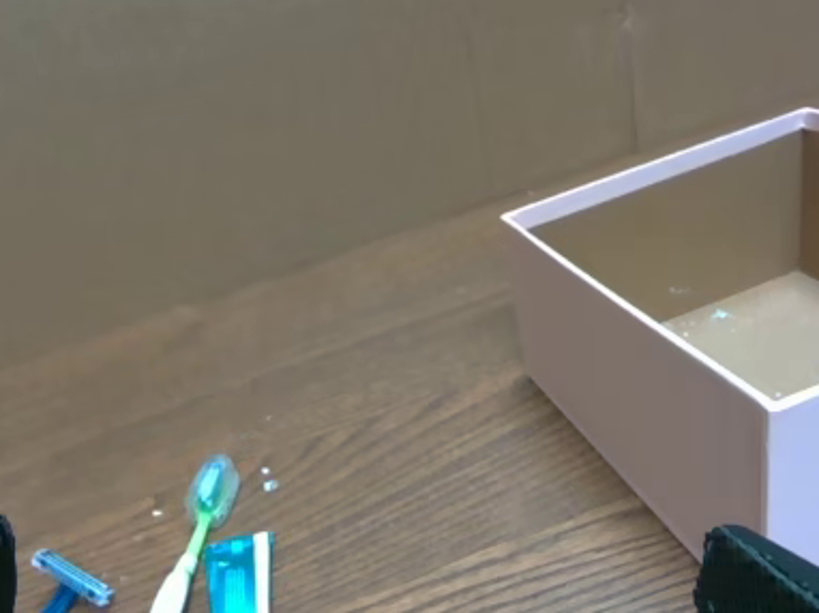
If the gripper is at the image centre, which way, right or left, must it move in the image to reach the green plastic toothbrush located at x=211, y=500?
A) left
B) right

A)

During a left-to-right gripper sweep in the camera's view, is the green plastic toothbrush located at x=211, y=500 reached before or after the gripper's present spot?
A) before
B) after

A)

